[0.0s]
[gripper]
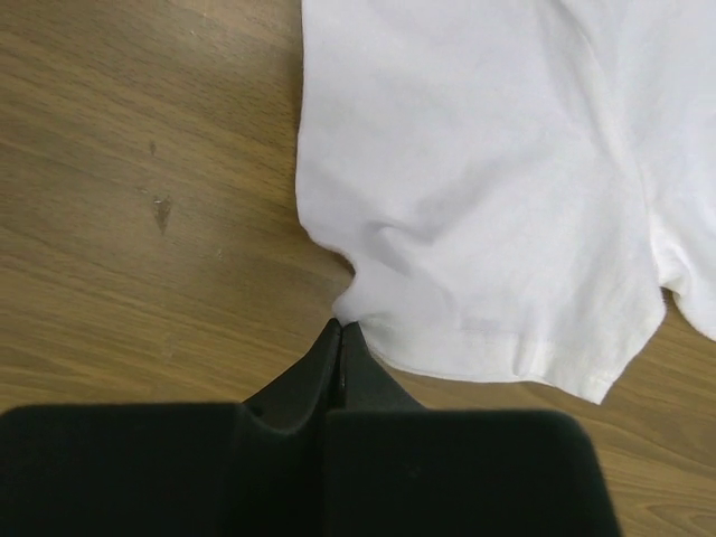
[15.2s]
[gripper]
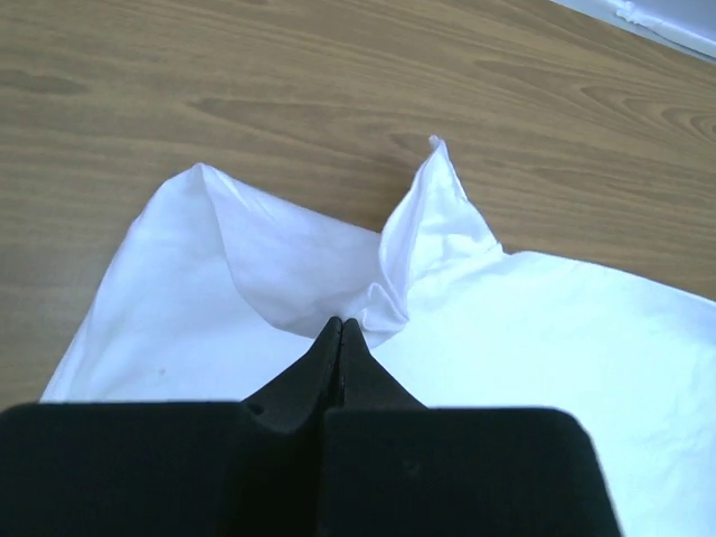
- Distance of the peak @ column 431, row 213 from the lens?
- Maybe 26.3 cm.
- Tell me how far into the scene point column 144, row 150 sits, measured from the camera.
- Point column 144, row 150 sits about 23.4 cm away.
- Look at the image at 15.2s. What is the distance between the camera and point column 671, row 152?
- 37.4 cm.
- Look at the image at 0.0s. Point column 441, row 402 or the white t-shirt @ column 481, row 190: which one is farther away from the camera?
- Farther: point column 441, row 402
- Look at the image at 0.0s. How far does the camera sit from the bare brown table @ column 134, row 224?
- I'd say 17.1 cm.
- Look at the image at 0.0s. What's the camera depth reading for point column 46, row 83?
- The depth is 14.9 cm.
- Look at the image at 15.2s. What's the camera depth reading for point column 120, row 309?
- Point column 120, row 309 sits about 22.3 cm away.
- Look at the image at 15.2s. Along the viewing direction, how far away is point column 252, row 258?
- I'd say 24.7 cm.
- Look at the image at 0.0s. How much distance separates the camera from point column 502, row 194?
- Point column 502, row 194 sits about 18.9 cm away.
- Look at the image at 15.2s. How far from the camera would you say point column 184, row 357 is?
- It's roughly 23.2 cm from the lens.
